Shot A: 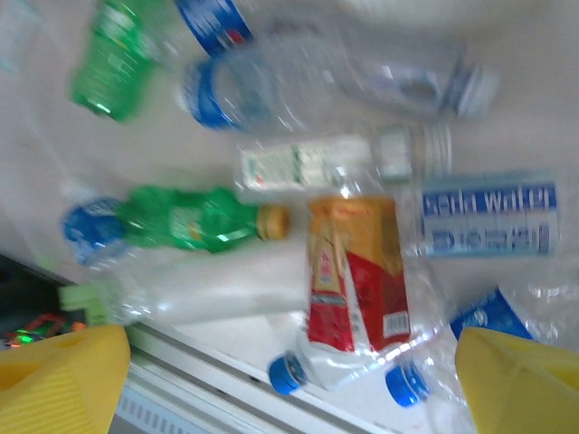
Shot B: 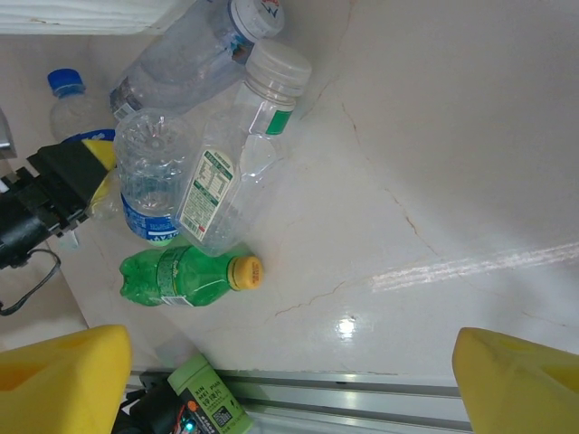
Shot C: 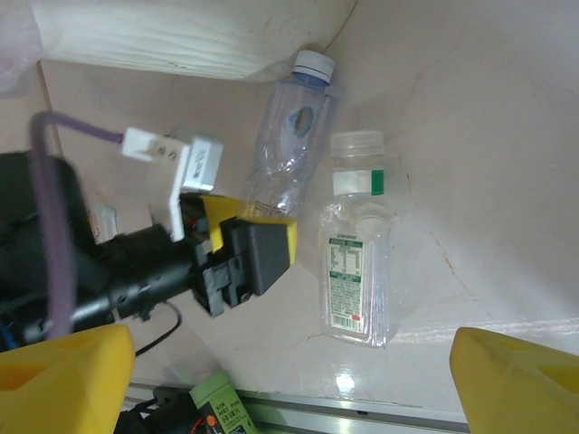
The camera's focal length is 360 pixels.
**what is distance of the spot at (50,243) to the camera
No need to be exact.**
17 centimeters

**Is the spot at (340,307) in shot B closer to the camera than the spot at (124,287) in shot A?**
Yes

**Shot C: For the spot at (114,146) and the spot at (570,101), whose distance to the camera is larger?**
The spot at (114,146)

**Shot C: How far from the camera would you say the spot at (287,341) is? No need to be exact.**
39 centimeters

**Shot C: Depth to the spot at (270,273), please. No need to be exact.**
27 centimeters

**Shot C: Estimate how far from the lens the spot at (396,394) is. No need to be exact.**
32 centimeters

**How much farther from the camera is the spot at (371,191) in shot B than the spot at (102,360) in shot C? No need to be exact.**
17 centimeters

